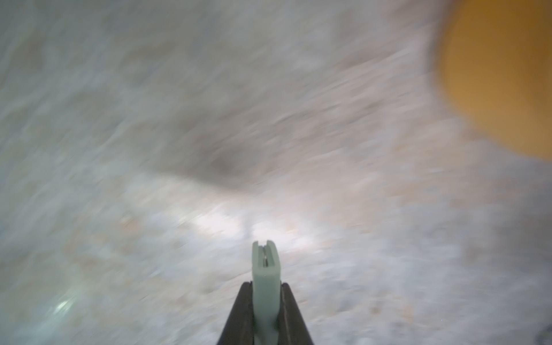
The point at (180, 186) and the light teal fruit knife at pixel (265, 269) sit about 8.1cm from each other.
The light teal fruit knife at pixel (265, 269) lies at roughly 7.2cm from the camera.
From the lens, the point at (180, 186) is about 12.5cm away.
